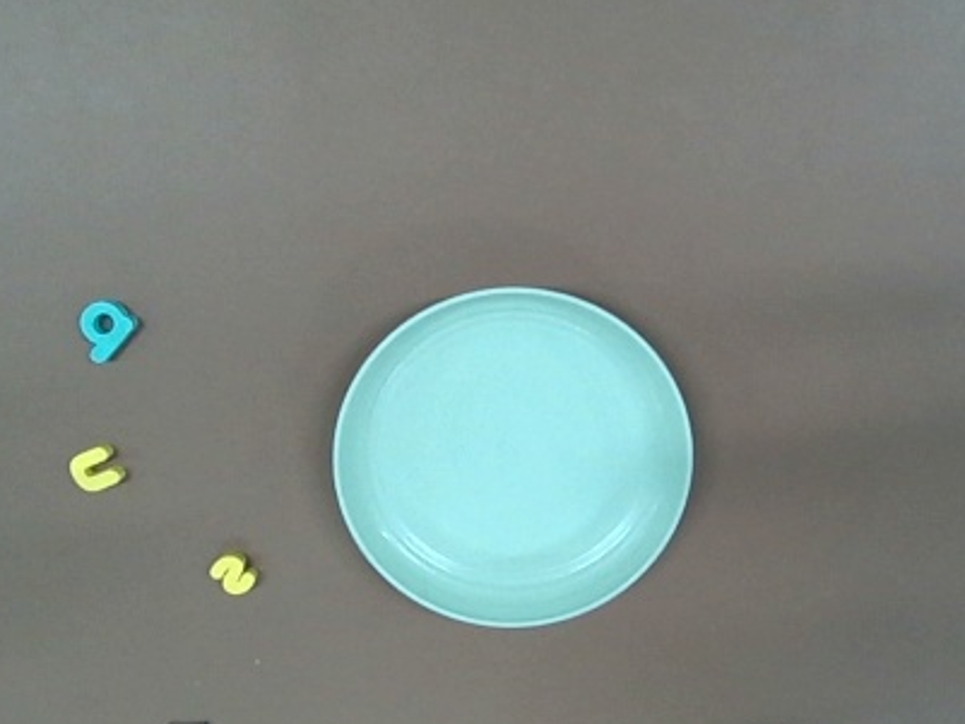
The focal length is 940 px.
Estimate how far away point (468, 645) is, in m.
0.57
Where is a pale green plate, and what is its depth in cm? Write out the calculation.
Position in the image: (513, 458)
Edges: (333, 458), (694, 458)
Size in the image = 694 - 333 = 361 px
Physical size ≈ 20.0 cm
Distance from the camera = focal length · physical size / size in the image = 940 · 20.0 / 361 = 52.1 cm
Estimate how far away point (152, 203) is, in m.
0.49
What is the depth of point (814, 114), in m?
0.50
